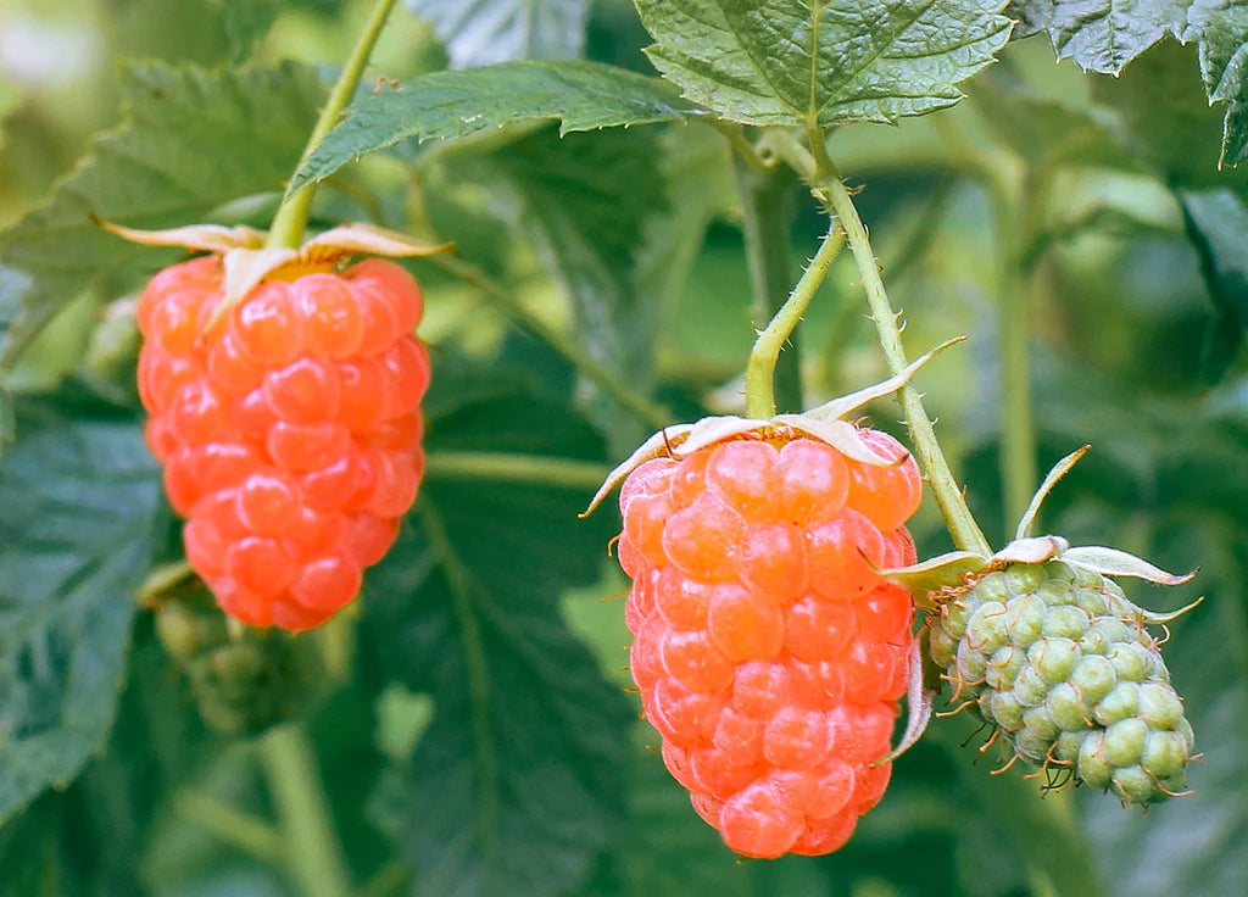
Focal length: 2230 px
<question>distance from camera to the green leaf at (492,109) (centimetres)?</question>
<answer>15.9 cm</answer>
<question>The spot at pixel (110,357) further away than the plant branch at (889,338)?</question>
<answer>Yep</answer>
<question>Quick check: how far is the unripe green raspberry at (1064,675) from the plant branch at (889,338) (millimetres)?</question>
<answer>25 mm</answer>
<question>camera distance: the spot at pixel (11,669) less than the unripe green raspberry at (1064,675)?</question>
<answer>Nope</answer>
